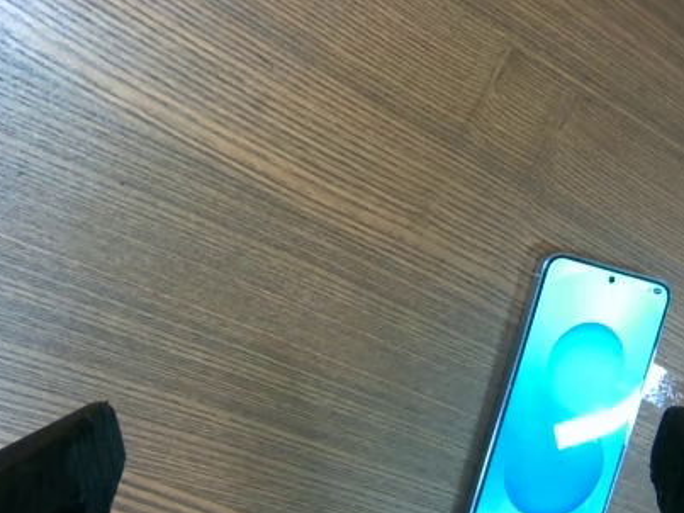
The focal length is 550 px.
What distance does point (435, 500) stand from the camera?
0.808 ft

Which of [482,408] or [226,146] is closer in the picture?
[226,146]

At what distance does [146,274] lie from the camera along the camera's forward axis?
0.210m

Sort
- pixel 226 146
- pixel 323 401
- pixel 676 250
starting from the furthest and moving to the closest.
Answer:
pixel 676 250 > pixel 323 401 > pixel 226 146

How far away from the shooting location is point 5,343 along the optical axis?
0.205 meters

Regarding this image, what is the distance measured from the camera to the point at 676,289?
25.6 cm

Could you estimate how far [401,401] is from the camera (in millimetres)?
236

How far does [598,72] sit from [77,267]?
227mm

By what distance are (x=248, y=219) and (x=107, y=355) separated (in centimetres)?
7.1

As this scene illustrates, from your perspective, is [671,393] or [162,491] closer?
[162,491]

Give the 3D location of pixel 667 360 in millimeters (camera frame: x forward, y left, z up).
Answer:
(260, -162, -52)

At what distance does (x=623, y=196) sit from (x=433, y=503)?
16.5 cm

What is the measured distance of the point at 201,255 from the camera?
0.213m

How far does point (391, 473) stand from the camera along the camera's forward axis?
0.789ft

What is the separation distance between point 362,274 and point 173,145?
0.086 meters

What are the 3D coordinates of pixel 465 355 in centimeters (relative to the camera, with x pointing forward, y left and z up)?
(23.9, -5.5, -4.4)

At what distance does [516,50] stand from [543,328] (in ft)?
0.397

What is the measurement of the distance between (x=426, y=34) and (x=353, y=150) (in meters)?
0.056

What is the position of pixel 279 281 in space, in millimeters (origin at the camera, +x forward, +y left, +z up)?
(220, 24, -9)

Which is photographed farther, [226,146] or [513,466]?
[513,466]

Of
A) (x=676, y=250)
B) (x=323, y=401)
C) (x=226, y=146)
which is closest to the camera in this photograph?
(x=226, y=146)

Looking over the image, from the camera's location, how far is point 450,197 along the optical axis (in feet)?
0.748

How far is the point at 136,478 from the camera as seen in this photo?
0.221 meters
